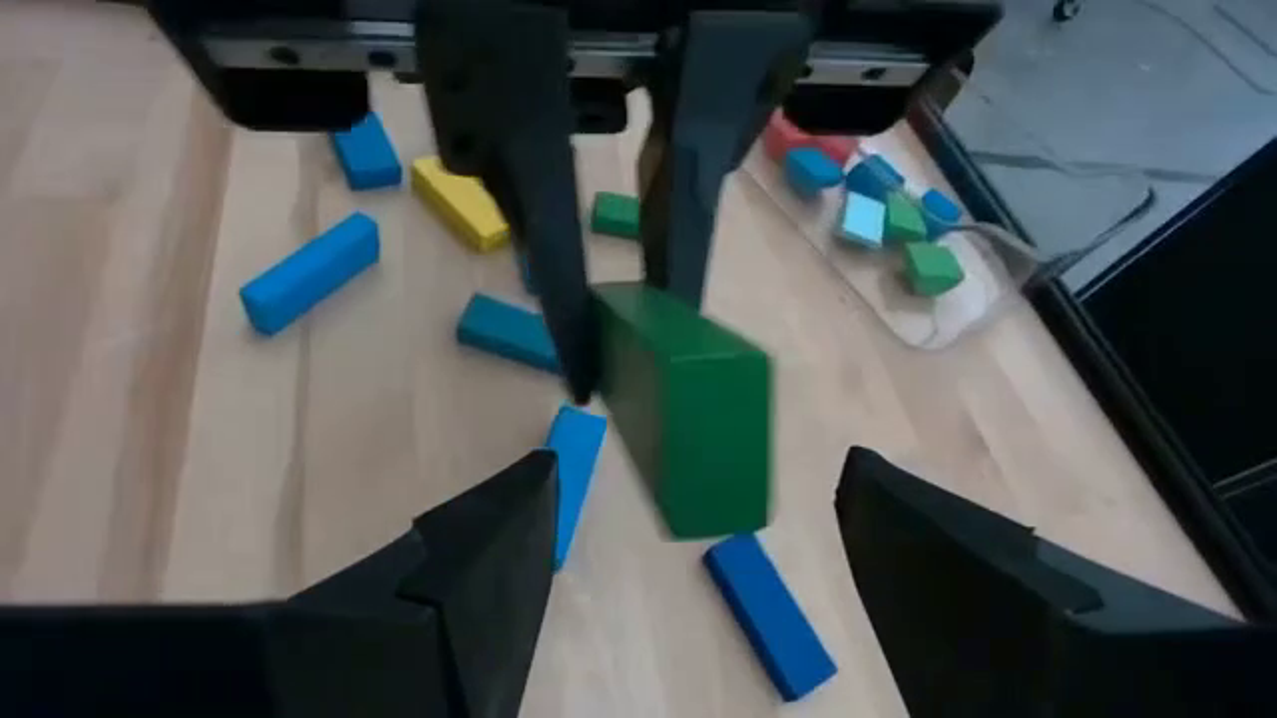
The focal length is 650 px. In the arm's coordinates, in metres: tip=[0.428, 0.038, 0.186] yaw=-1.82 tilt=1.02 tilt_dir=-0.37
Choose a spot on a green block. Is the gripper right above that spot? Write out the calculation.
Green block: pixel (685, 389)
Where the gripper would land: (702, 473)
Offset right in the picture ≈ -0.011 m
Offset up in the picture ≈ -0.004 m
Picture right, in the arm's axes = (cos(yaw), sin(yaw)) = (cos(-1.82), sin(-1.82)) = (-0.247, -0.969)
Picture up, in the arm's axes = (-sin(yaw), cos(yaw)) = (0.969, -0.247)
Move = offset right × picture right + offset up × picture up = -0.011 × (-0.247, -0.969) + (-0.004) × (0.969, -0.247) = (-0.001, 0.012) m
Target = tip + move = (0.428, 0.038) + (-0.001, 0.012) = (0.427, 0.050) m
Distance to move = √((-0.001)² + 0.012²) = 0.012 m
Lined up (within 0.02 m)? 0.012 < 0.02, so yes
